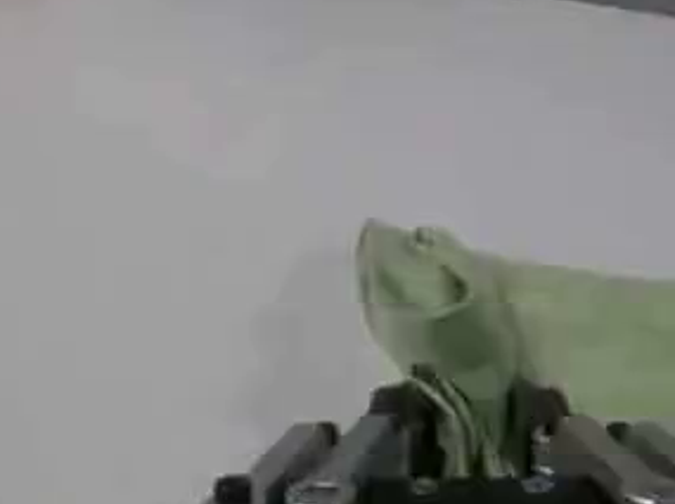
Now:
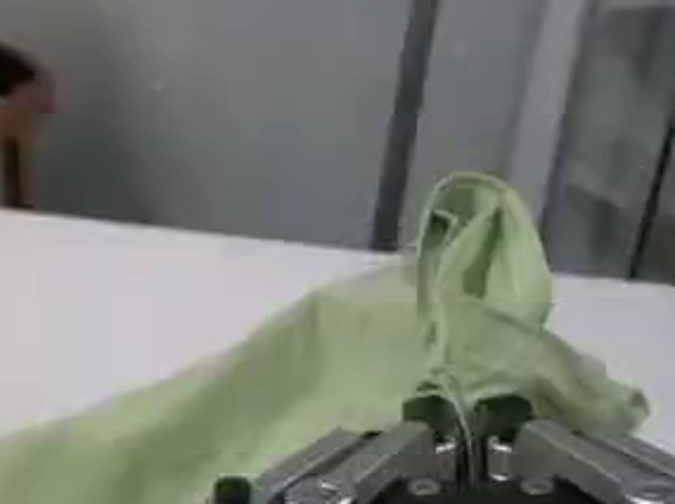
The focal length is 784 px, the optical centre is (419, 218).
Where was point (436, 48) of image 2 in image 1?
out of view
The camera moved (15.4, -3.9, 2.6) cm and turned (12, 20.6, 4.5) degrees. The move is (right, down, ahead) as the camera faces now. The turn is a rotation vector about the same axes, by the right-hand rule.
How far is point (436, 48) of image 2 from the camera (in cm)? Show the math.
In image 1: out of view, so can't triangulate
Depth by eye ~ 189.0 cm
